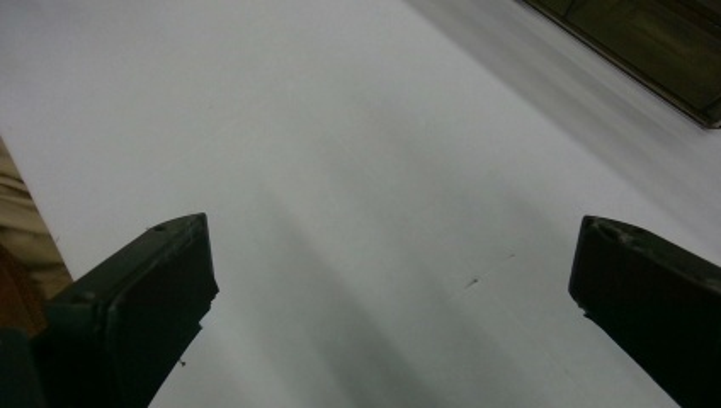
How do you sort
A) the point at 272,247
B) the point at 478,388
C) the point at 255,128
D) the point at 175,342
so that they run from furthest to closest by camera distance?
the point at 255,128 → the point at 272,247 → the point at 478,388 → the point at 175,342

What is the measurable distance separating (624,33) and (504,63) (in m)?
0.057

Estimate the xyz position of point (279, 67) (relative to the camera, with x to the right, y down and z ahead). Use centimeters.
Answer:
(-3.9, -6.8, 18.1)

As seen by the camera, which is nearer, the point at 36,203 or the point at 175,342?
the point at 175,342

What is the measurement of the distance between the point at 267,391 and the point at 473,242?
0.094 metres

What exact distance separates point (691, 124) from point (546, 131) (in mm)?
61

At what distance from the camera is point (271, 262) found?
146 mm

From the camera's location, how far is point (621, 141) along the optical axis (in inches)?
6.11

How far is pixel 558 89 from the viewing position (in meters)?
0.166

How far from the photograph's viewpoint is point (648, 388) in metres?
0.124

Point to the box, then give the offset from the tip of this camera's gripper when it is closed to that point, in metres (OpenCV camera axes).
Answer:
(647, 43), offset (0.123, -0.082, 0.055)

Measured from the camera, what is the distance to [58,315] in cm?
5.3

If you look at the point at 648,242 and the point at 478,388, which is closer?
the point at 648,242

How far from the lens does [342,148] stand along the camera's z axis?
0.533 ft

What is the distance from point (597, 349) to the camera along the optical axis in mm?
129

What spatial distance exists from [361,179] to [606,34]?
13.5 centimetres

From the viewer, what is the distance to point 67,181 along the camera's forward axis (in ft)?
0.540

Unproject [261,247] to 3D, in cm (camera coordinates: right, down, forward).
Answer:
(-3.9, 1.7, 14.9)
